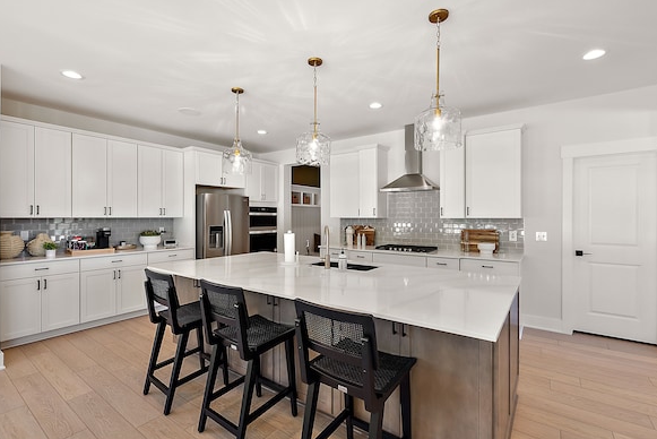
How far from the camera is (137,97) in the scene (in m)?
3.65

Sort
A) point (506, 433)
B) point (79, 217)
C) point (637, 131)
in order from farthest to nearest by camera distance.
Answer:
point (79, 217)
point (637, 131)
point (506, 433)

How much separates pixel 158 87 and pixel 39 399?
9.29 ft

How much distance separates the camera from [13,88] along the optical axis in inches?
135

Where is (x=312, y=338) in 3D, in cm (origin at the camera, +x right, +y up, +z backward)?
(-7, -57, -160)

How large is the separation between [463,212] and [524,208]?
70 centimetres

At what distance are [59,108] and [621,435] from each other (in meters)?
6.05

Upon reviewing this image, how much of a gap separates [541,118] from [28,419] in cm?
541

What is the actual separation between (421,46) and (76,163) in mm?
4022

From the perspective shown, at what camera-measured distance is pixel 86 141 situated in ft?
13.3

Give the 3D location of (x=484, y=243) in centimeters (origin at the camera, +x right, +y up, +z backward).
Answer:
(193, -30, -408)

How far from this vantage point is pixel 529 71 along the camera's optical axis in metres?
2.97

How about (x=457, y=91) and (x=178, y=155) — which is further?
(x=178, y=155)

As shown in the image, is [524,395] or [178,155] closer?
[524,395]

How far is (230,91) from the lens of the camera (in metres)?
3.46

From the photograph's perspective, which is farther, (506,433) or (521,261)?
(521,261)

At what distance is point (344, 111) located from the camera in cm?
410

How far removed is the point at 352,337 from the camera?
4.82 ft

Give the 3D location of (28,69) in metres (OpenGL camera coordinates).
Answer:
(-2.67, 1.34, -2.98)

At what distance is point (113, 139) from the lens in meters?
4.28

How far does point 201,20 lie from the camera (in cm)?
222

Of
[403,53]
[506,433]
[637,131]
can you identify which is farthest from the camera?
[637,131]

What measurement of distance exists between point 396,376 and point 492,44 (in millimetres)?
2442
